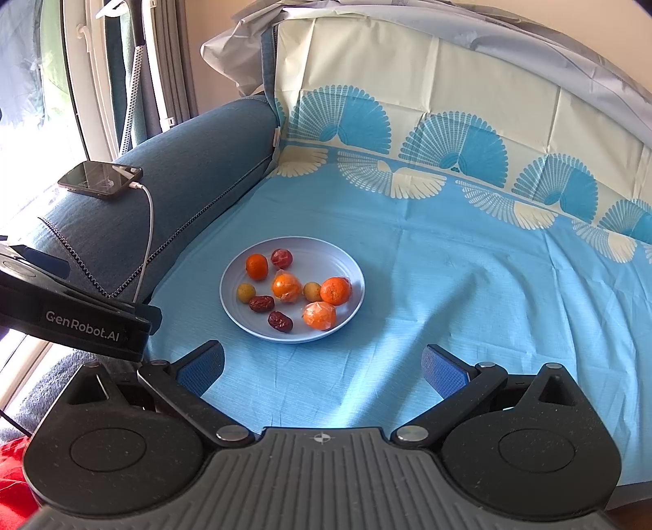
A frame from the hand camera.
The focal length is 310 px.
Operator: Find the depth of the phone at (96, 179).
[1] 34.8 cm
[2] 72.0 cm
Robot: 1
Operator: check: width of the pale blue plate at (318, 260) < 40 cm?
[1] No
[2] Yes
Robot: 2
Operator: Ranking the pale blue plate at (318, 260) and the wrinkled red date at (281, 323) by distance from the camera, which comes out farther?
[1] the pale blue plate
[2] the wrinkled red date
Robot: 1
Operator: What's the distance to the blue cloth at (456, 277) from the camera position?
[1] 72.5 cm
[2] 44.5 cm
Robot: 2
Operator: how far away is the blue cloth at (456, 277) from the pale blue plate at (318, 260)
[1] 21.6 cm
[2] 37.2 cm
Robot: 1
